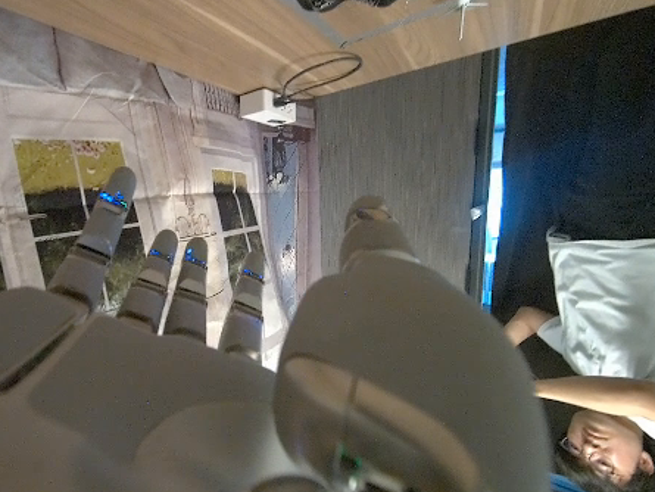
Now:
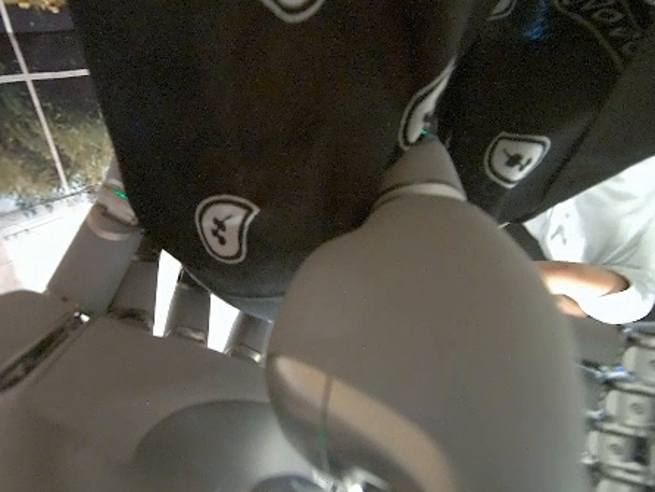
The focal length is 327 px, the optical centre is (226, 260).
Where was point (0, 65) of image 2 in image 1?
[75, 225]
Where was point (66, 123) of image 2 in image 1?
[113, 259]
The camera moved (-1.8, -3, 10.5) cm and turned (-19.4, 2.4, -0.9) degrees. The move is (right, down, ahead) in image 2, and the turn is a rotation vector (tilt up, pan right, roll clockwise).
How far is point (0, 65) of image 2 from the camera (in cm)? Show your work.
In image 1: (75, 225)
Lens distortion: small, but non-square pixels can throw off triangulation
Estimated depth ≈ 31.1 cm
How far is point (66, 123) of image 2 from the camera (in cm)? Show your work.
In image 1: (113, 259)
Lens distortion: small, but non-square pixels can throw off triangulation
Estimated depth ≈ 35.2 cm
